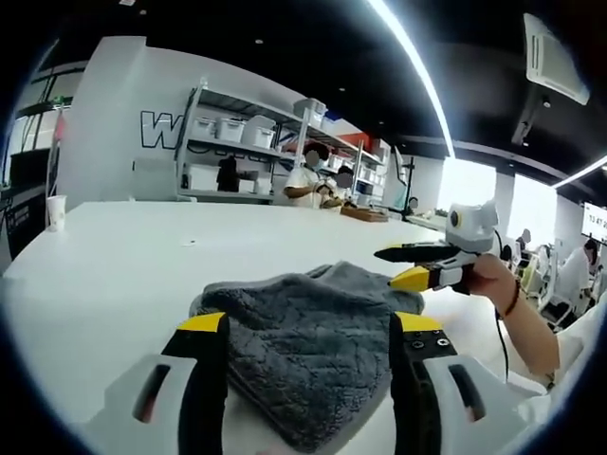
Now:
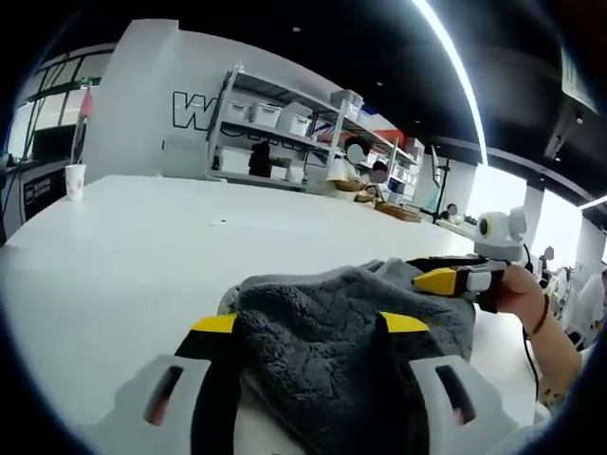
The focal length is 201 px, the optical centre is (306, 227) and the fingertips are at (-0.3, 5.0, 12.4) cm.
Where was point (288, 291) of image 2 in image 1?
[235, 293]
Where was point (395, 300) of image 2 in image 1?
[329, 298]
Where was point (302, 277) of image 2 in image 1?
[251, 282]
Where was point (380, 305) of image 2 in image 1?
[314, 302]
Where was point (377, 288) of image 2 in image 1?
[312, 289]
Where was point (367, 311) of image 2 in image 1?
[302, 307]
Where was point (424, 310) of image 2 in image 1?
[356, 305]
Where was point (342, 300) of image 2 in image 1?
[282, 299]
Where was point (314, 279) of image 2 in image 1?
[259, 284]
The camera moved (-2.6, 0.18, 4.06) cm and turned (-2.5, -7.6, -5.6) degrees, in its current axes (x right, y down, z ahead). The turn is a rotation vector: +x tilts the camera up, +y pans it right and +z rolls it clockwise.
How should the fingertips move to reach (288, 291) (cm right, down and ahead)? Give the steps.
In image 1: (235, 293)
Lens distortion: too large to triangulate
Depth ~ 11.3 cm
Right of the camera = (x - centre x) * depth / focal length = (288 - 306) * 11.3 / 201 = -1.0 cm
Down from the camera = (y - centre y) * depth / focal length = (291 - 227) * 11.3 / 201 = 3.6 cm
Offset = (right, down, depth) - fingertips = (-1.0, 3.6, 11.3) - (-0.3, 5.0, 12.4) = (-0.7, -1.4, -1.1) cm
Would the fingertips close on that exact spot? maybe
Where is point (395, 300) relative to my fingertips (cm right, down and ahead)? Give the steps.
In image 1: (329, 298)
Lens distortion: too large to triangulate
Depth ~ 14.0 cm
Right of the camera ~ 7.1 cm
Down from the camera ~ 5.8 cm
Offset = (right, down, depth) - fingertips = (7.1, 5.8, 14.0) - (-0.3, 5.0, 12.4) = (7.4, 0.8, 1.6) cm
Would the fingertips close on that exact spot? no
